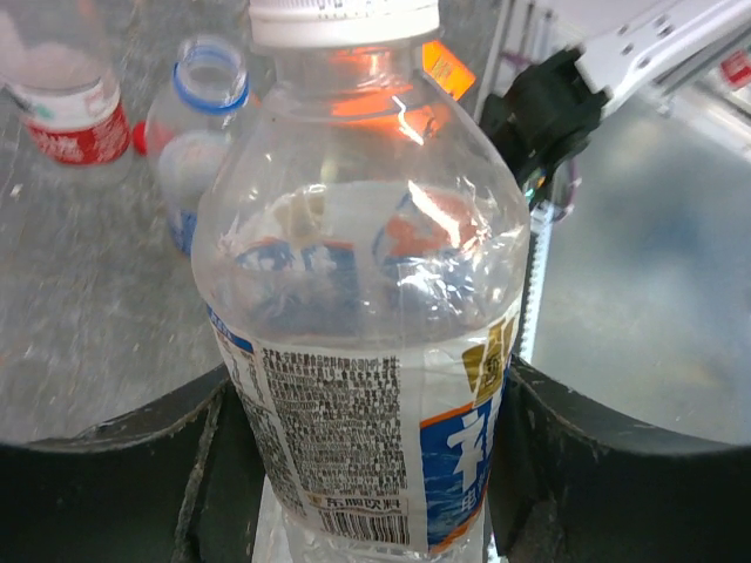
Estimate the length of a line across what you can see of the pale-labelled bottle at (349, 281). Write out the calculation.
Actual size ≈ 5.8 cm
Edge pixels: (196, 281), (522, 281)
Apparent size = 522 − 196 = 326 px
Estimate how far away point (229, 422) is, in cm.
9.5
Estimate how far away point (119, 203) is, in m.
0.38
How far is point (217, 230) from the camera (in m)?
0.08
